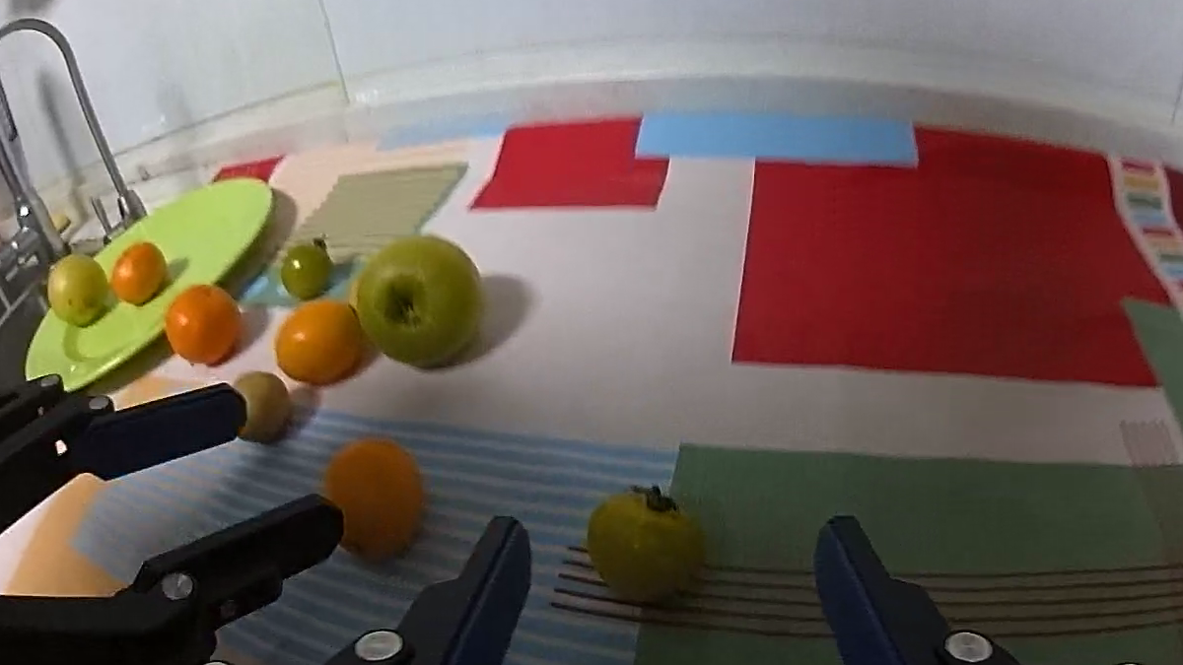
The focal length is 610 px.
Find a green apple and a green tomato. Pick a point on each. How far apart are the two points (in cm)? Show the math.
Green apple: pixel (419, 293), depth ≈ 19.6 cm
Green tomato: pixel (644, 546), depth ≈ 13.7 cm
Difference across the image ≈ 10.5 cm
Depth difference = 19.6 − 13.7 = 5.9 cm
Total distance = √(difference across the image² + depth difference²) = √(10.5² + 5.9²) = 12.0 cm
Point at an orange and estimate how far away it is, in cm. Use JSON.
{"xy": [370, 479], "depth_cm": 15.1}
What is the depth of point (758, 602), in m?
0.147
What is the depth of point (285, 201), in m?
0.348
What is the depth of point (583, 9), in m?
0.318
